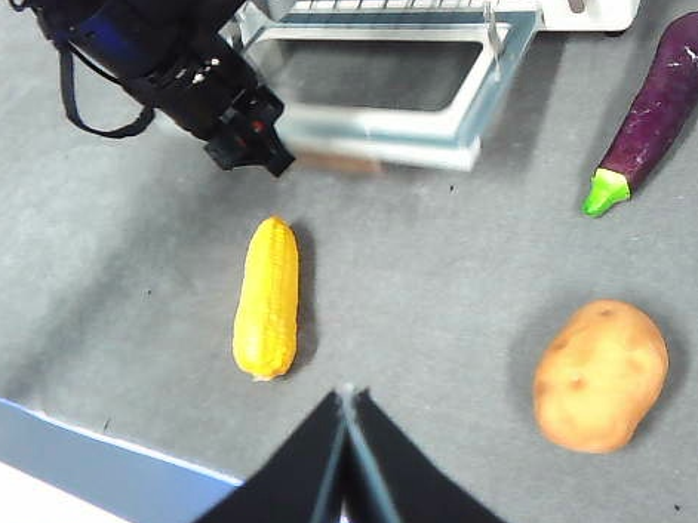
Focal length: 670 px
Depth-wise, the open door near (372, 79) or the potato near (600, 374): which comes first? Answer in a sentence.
The potato is nearer.

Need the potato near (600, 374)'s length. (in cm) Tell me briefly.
9.0 centimetres or so.

